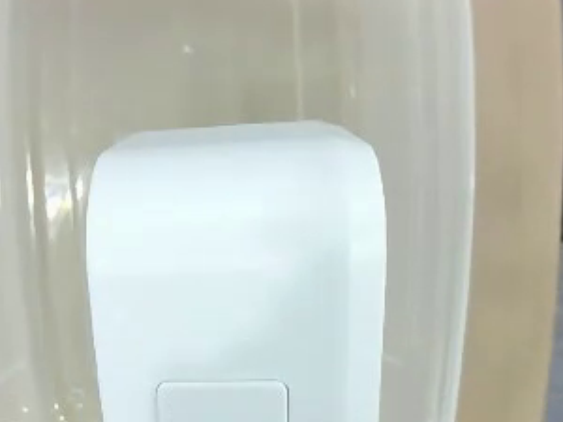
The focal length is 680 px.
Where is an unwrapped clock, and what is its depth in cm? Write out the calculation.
Position in the image: (233, 342)
Opposite edges: (100, 399), (378, 399)
Span in pixels = 378 - 100 = 278 px
True span ≈ 4.3 cm
Depth = focal length × true span / span in pixels = 680 × 4.3 / 278 = 10.5 cm
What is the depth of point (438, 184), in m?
0.267
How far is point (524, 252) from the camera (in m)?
0.374
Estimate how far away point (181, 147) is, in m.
0.102
